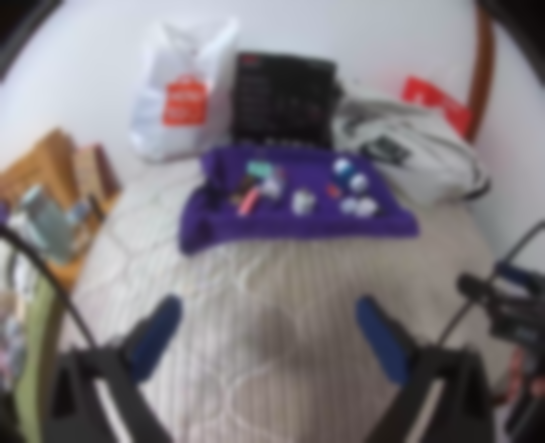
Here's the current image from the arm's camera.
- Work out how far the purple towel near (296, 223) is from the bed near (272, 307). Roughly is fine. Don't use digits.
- one hundred eleven millimetres
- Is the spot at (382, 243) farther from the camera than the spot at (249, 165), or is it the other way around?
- the spot at (249, 165)
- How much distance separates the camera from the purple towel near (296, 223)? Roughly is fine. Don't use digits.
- two hundred seventy-two millimetres
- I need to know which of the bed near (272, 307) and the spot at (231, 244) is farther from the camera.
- the spot at (231, 244)
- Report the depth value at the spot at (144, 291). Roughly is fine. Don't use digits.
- two hundred twenty-two millimetres
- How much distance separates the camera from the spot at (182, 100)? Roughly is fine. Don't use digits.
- three hundred eight millimetres
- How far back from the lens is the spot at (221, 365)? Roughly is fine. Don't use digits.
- one hundred seventy-eight millimetres
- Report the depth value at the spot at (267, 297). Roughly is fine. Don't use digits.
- two hundred thirty-four millimetres
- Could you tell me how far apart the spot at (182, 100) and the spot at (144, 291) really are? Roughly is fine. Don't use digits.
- three hundred thirty-five millimetres
